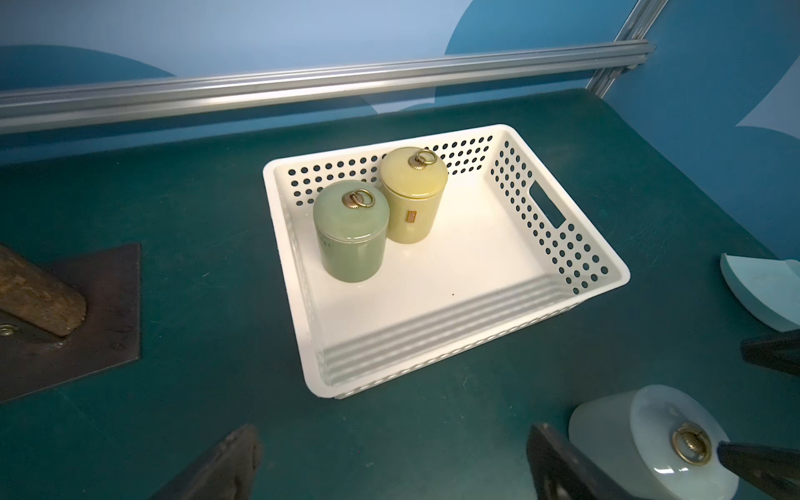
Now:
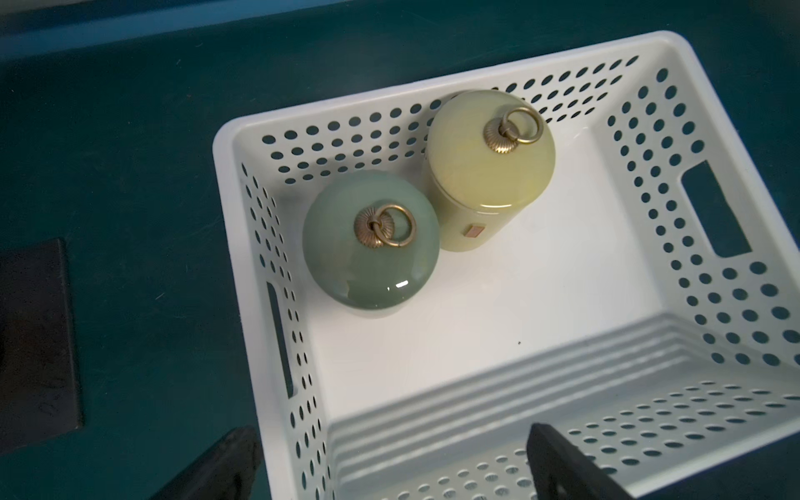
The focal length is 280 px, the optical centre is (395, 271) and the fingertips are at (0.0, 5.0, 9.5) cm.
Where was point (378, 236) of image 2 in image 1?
[355, 201]
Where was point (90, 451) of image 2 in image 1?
[143, 376]
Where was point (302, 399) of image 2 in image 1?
[313, 324]
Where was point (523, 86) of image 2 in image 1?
[432, 148]
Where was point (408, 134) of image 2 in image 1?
[371, 174]
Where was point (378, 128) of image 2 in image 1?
[353, 169]
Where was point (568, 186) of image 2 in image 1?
[474, 207]
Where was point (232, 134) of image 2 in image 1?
[273, 167]
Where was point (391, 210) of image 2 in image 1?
[360, 192]
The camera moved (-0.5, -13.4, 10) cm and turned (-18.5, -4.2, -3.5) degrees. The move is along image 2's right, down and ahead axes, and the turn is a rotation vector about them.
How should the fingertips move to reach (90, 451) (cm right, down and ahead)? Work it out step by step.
Match in image 1: (143, 376)
Lens distortion: small
With the camera's turn undone = (143, 376) rotated by (18.5, 4.2, 3.5) degrees = (187, 265)
Parallax in y = 265 − 451 = -186 px
Pixels from centre = 265 − 271 = -6 px
Depth = (focal length × move down − pixels from centre × move ahead) ÷ parallax = (280 × (-13.4) − (-6) × 10) ÷ (-186) = (-3752 − (-60)) ÷ (-186) = -3692 ÷ (-186) = 19.8 cm
Right of the camera ≈ -21.7 cm
Down from the camera ≈ 11.9 cm
Offset = (right, down, depth) − fingertips = (-21.7, 11.9, 19.8) − (0.0, 5.0, 9.5) = (-21.7, 6.9, 10.3) cm
Between the fingers? no
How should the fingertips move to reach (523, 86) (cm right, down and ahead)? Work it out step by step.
Match in image 1: (432, 148)
Lens distortion: small, but non-square pixels can throw off triangulation
Depth by eye ≈ 21.2 cm
Right of the camera ≈ 9.8 cm
Down from the camera ≈ -13.2 cm
Offset = (right, down, depth) − fingertips = (9.8, -13.2, 21.2) − (0.0, 5.0, 9.5) = (9.8, -18.2, 11.7) cm
Between the fingers? no
